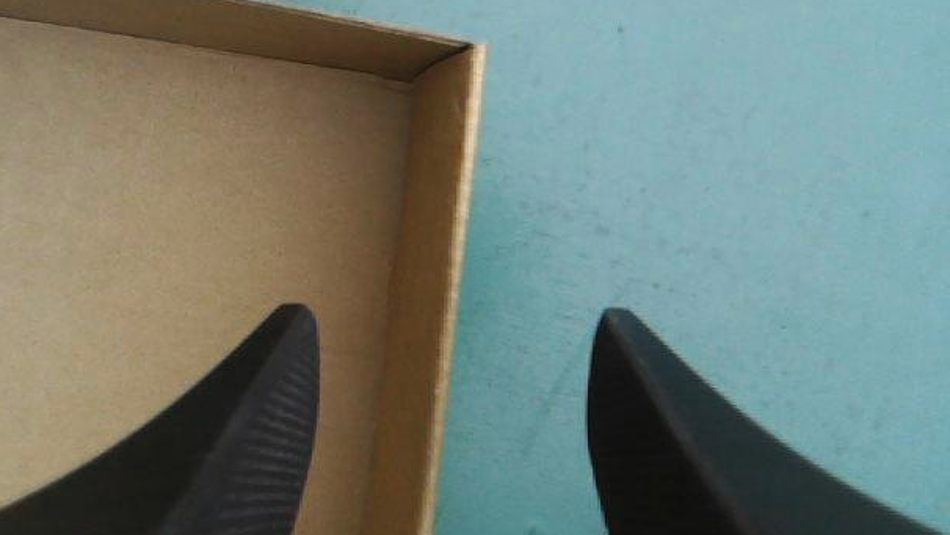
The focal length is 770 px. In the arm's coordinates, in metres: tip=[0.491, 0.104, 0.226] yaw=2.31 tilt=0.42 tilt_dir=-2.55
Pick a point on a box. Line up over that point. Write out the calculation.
Box: at (177, 162)
Where the gripper would land: (429, 296)
Gap right in the picture ≈ -0.079 m
Gap up in the picture ≈ 0.037 m
Picture right, in the arm's axes = (cos(yaw), sin(yaw)) = (cos(2.31), sin(2.31)) = (-0.674, 0.739)
Picture up, in the arm's axes = (-sin(yaw), cos(yaw)) = (-0.739, -0.674)
Move = gap right × picture right + gap up × picture up = -0.079 × (-0.674, 0.739) + 0.037 × (-0.739, -0.674) = (0.026, -0.083) m
New position = tip + move = (0.491, 0.104) + (0.026, -0.083) = (0.517, 0.021) m
Length of the move = √(0.026² + (-0.083)²) = 0.087 m
Already lined up (within 0.02 m)? 0.087 ≥ 0.02, so no
